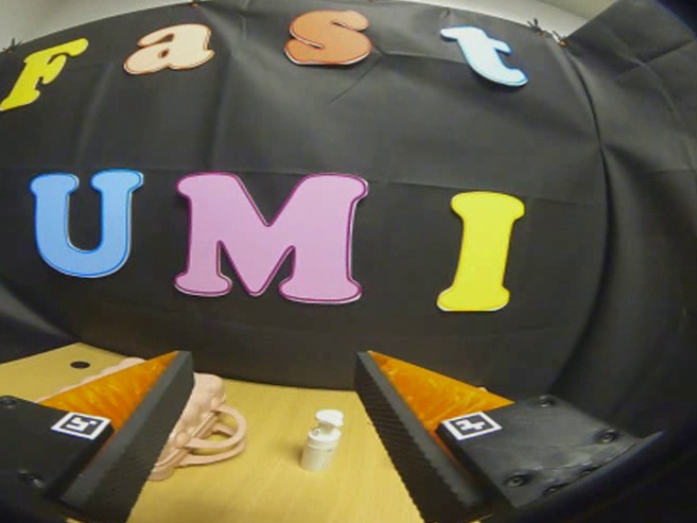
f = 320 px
depth reading for the point at (x=277, y=104) = 20.9 in.
viewer distance to the point at (x=384, y=261) = 23.3 in.
viewer distance to the point at (x=119, y=154) = 20.6 in.
the point at (x=293, y=34) camera range = 20.4 in.
d(the point at (x=277, y=104), the point at (x=293, y=34)) = 8.9 in.
closest between the point at (x=152, y=320) and the point at (x=521, y=362) = The point at (x=152, y=320).
